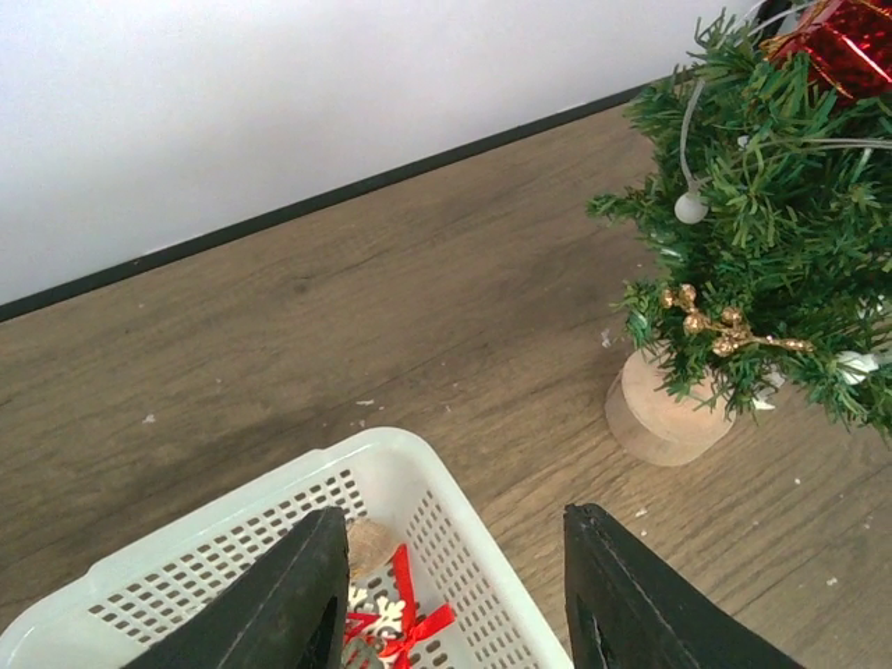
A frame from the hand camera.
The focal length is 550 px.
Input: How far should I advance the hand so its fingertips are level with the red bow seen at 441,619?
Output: Close to 18.5 cm.
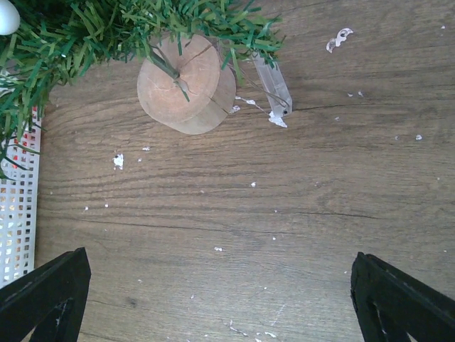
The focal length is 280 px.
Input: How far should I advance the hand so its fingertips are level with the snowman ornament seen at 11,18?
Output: Close to 6.2 cm.
